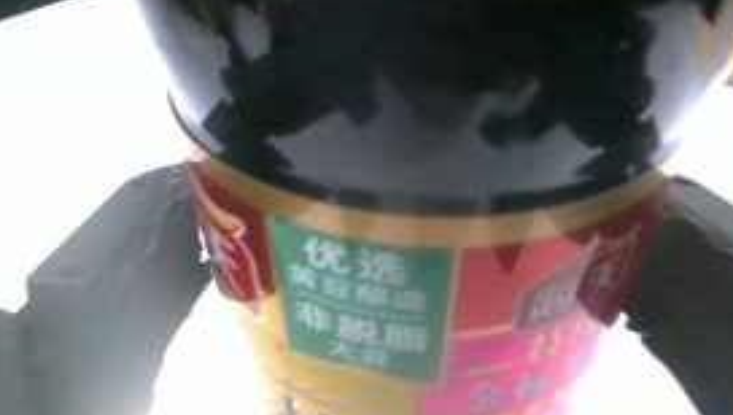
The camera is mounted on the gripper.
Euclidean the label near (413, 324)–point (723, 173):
25.2 cm
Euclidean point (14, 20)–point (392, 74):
44.6 cm
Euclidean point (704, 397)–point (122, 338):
7.5 cm
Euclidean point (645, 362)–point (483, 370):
15.2 cm
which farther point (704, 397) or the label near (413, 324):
point (704, 397)
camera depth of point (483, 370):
6.3 cm
